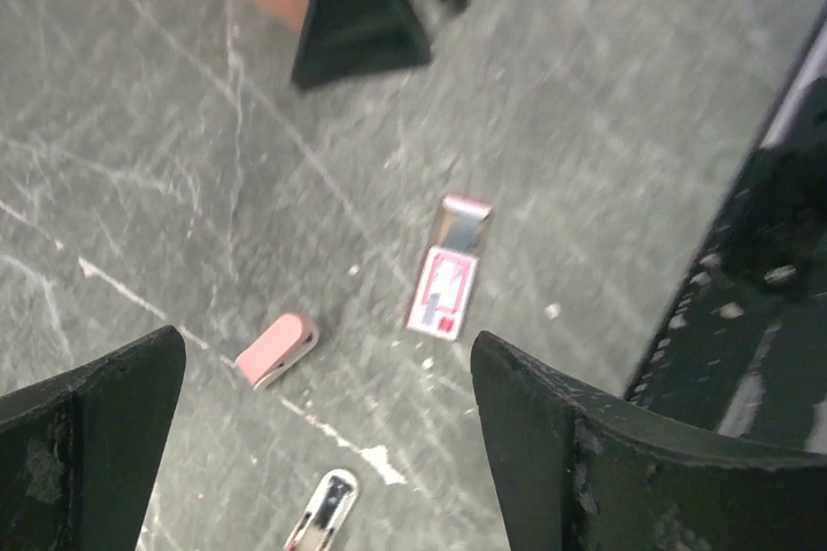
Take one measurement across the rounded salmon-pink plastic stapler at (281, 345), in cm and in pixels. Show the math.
Actual span ~ 6.3 cm
Opposite edges: (247, 378), (309, 320)
Span in the image = sqrt((309 - 247)**2 + (378 - 320)**2) = 85 px
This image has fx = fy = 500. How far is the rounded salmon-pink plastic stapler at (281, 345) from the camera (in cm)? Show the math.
Depth = focal length * actual span / span in the image = 500 * 6.3 / 85 = 37.1 cm
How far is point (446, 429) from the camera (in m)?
0.37
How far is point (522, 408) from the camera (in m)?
0.10
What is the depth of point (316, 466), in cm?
37.1
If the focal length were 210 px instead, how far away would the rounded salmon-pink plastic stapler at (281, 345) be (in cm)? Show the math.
Depth = focal length * actual span / span in the image = 210 * 6.3 / 85 = 15.6 cm
